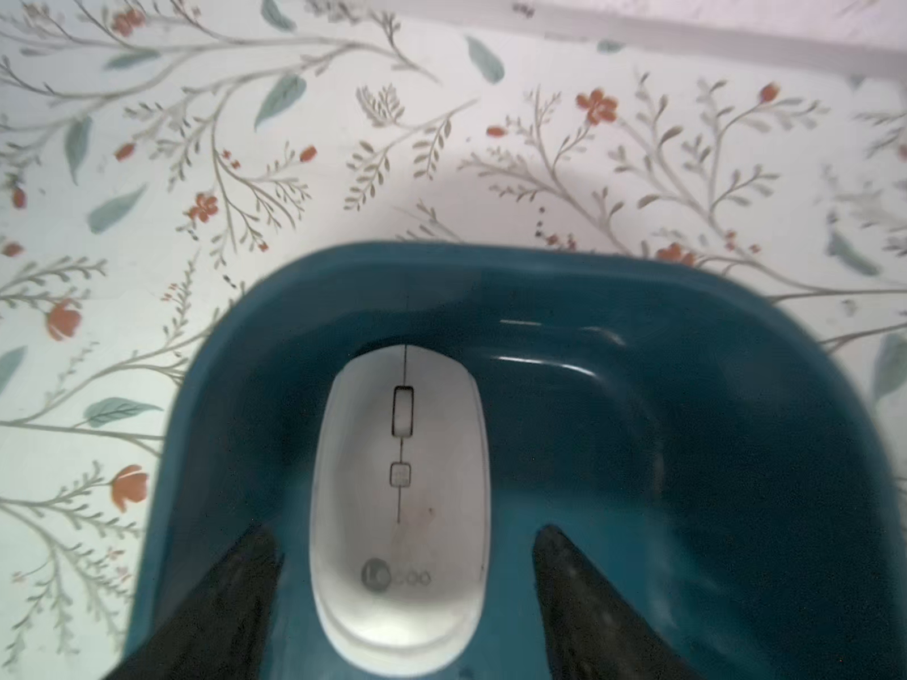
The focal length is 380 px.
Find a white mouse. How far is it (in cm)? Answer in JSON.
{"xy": [403, 487], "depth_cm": 12.3}
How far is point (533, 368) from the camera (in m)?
0.154
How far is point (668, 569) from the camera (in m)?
0.137
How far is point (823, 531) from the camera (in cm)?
9.5
